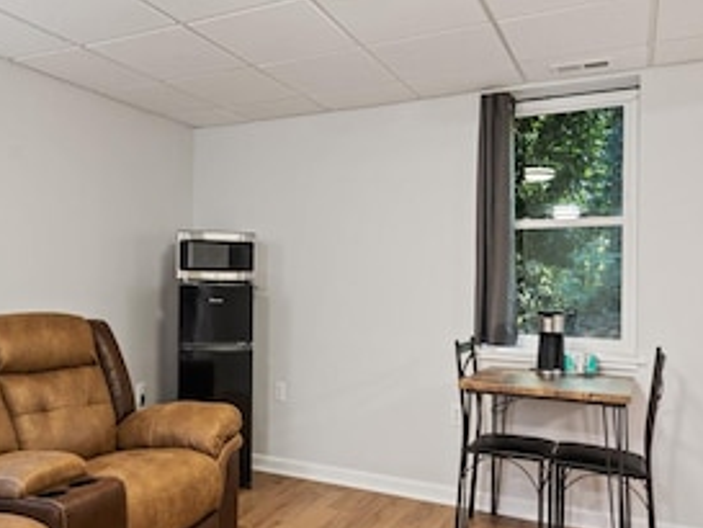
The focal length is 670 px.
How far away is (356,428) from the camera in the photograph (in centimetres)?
438

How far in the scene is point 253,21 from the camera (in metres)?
2.96

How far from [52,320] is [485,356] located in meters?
2.43

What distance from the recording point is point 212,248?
168 inches

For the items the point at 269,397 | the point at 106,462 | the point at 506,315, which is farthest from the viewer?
the point at 269,397

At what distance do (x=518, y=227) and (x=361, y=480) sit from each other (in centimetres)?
188

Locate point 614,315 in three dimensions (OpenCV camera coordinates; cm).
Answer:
(142, 30, 391)

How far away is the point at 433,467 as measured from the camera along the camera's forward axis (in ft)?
13.6

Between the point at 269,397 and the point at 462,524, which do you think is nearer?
the point at 462,524

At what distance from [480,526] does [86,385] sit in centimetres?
227

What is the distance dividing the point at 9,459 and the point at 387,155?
9.53 feet

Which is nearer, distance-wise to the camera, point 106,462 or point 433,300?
point 106,462

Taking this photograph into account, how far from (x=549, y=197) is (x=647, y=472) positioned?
164cm

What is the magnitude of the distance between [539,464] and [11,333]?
2826mm

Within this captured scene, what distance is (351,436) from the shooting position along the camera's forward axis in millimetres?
4393

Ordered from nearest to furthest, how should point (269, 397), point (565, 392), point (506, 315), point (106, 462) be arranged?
point (106, 462)
point (565, 392)
point (506, 315)
point (269, 397)

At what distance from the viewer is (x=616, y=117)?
3.99 metres

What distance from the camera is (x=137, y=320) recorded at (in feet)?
14.3

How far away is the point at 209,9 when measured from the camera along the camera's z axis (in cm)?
280

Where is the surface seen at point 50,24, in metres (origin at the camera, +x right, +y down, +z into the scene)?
(-1.38, -1.08, 2.93)

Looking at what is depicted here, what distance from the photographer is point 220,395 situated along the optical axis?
4.14 meters

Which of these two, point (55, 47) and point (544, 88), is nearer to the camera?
point (55, 47)

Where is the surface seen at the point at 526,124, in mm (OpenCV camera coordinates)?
(1016, -827, 4208)
